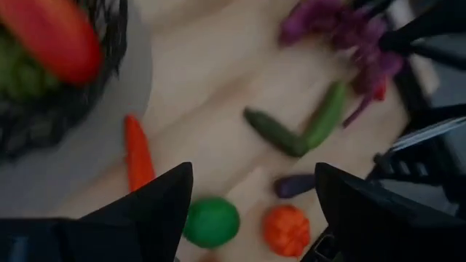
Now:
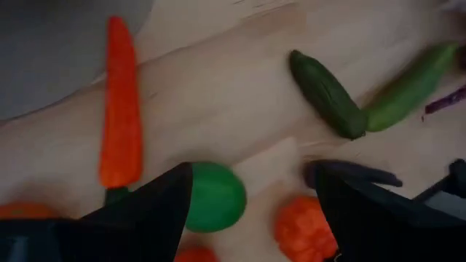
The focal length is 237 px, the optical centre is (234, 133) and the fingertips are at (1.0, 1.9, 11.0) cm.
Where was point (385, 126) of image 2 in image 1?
[319, 143]
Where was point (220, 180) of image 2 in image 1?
[217, 208]
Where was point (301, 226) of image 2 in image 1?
[280, 228]
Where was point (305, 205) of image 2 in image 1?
[280, 212]
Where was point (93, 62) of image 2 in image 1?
[116, 147]
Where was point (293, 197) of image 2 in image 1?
[272, 209]
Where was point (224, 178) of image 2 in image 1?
[219, 206]
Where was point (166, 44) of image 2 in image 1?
[163, 122]
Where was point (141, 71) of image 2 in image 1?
[149, 145]
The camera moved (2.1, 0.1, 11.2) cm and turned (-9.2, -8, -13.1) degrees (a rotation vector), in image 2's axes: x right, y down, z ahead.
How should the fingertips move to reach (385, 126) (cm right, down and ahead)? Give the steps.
In image 1: (319, 143)
Lens distortion: small, but the point shifts too little to triangulate reliably
Depth by eye ≈ 29.5 cm
Right of the camera ≈ 19.1 cm
Down from the camera ≈ -0.8 cm
Offset = (right, down, depth) - fingertips = (19.1, -0.8, 29.5) - (1.0, 1.9, 11.0) = (18.1, -2.7, 18.5) cm
Between the fingers? no
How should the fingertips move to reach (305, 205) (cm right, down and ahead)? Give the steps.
In image 1: (280, 212)
Lens distortion: small
Without the rotation = (280, 212) rotated by (9.2, 8, 13.1) degrees = (298, 185)
Disparity in y = 185 - 205 = -20 px
Pixels from centre = 185 - 133 = 52 px
Depth = (focal length * move down - pixels from centre * move ahead) / disparity = (237 * 0.1 - 52 * 11.2) / (-20) = (23.7 - 582.4) / (-20) = -558.7 / (-20) = 27.9 cm
Right of the camera = (x - centre x) * depth / focal length = (305 - 234) * 27.9 / 237 = 8.4 cm
Down from the camera = (y - centre y) * depth / focal length = (205 - 133) * 27.9 / 237 = 8.5 cm
Offset = (right, down, depth) - fingertips = (8.4, 8.5, 27.9) - (1.0, 1.9, 11.0) = (7.4, 6.6, 16.9) cm
Between the fingers? no
